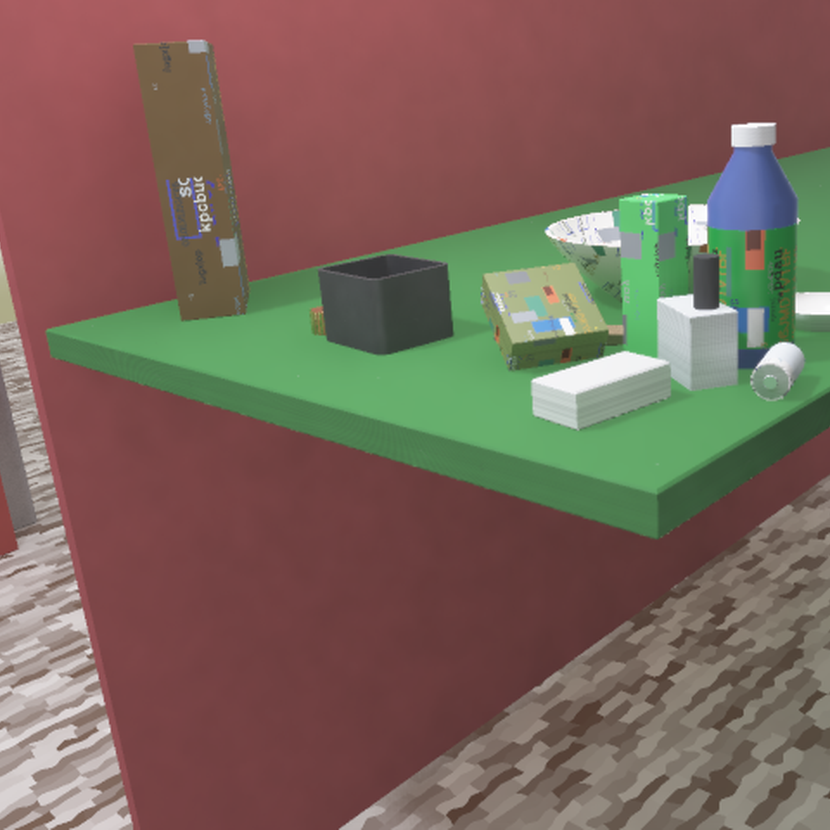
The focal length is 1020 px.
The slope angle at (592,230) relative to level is 53°.
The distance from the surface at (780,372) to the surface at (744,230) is 11.0 cm.
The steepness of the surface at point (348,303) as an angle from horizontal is 90°.
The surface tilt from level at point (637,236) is 90°.
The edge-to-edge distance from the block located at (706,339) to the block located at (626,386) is 2.0 cm.
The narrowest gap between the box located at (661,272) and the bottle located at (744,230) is 1.4 cm.
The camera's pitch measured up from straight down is 71°.
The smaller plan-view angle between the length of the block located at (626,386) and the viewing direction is 58°.
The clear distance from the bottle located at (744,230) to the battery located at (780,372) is 2.0 cm.
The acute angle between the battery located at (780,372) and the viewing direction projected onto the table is 32°.
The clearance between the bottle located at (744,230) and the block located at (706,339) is 0.6 cm.
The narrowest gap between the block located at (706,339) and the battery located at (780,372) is 1.6 cm.
